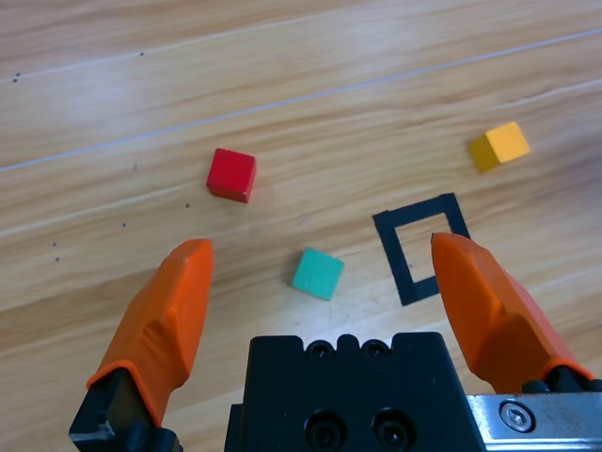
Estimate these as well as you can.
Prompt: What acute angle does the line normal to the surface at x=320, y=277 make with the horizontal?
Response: ~89 deg.

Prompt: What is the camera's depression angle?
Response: ~78 deg.

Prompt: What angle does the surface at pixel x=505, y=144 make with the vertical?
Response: ~89 deg.

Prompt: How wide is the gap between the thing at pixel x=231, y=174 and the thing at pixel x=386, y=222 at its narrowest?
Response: ~5.4 inches.

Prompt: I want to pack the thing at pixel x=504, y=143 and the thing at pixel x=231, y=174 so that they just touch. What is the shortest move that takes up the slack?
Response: ~9.8 inches.

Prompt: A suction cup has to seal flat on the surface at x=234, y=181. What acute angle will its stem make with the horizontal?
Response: ~89 deg.

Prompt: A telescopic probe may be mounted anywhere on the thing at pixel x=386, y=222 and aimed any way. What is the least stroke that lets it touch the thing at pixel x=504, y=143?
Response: ~1.6 inches.

